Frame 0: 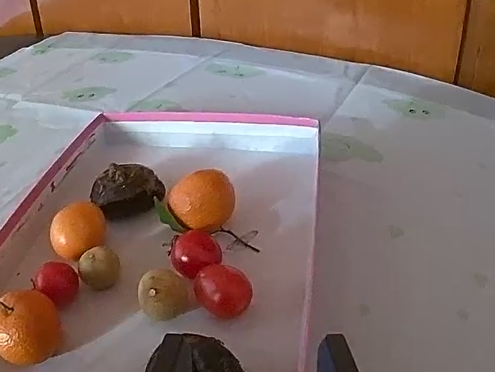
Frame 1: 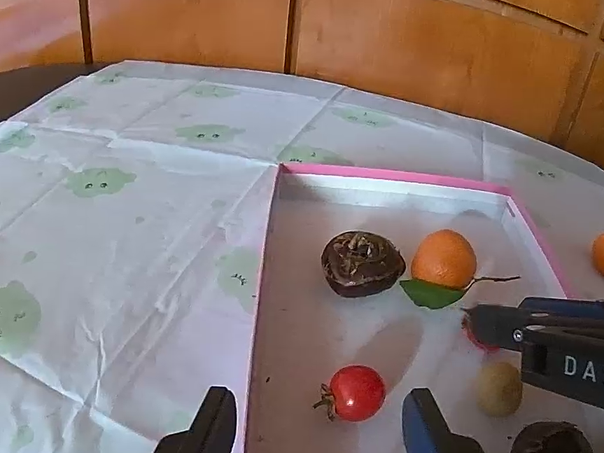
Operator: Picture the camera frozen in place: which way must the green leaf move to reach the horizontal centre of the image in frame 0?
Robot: Right.
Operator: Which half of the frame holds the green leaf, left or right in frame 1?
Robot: Right.
